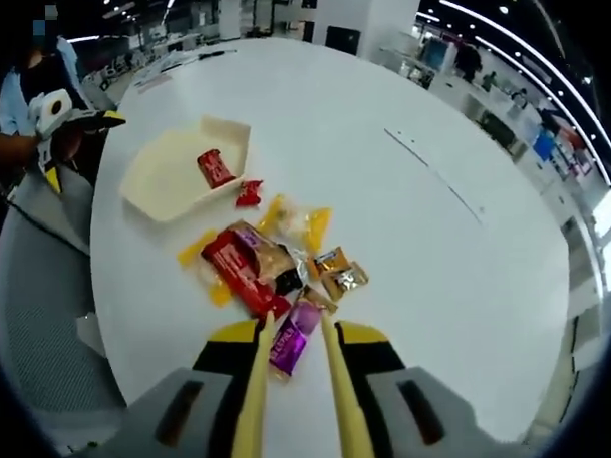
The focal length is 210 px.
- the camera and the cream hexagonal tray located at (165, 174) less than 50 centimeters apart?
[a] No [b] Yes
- b
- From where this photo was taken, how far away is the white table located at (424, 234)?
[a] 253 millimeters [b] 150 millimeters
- a
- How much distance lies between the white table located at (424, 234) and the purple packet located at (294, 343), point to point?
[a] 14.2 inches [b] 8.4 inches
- b
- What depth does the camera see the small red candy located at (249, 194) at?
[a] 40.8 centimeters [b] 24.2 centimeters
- b
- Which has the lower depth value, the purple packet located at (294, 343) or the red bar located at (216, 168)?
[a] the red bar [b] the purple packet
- b
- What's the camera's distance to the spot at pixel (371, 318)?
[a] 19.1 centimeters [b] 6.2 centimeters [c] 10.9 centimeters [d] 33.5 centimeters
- a
